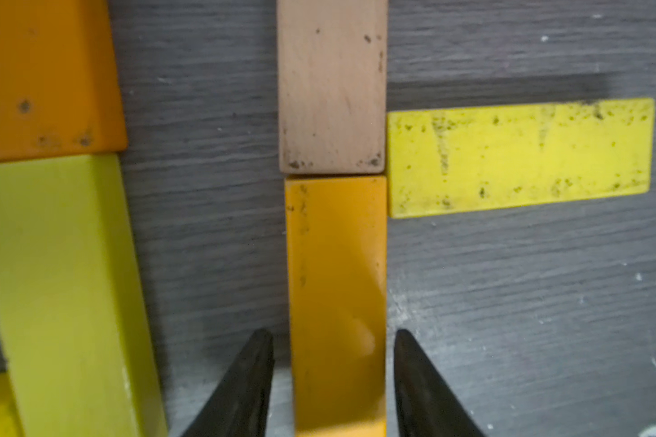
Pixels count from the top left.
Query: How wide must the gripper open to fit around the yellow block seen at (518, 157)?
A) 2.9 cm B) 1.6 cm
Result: A
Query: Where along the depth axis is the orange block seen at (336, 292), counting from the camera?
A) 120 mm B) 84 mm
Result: B
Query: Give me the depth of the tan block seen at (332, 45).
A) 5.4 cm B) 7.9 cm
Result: B
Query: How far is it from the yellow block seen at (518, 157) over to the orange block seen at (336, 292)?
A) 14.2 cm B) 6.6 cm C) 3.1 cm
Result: B
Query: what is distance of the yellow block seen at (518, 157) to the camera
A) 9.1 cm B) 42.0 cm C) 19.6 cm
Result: A
